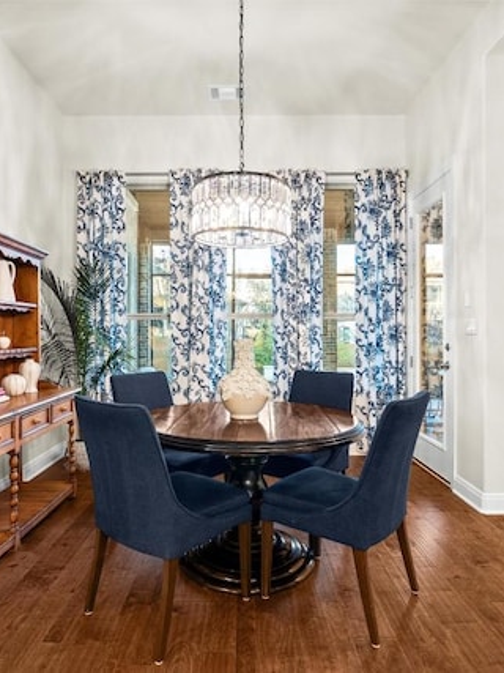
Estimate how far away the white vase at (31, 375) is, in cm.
340.4
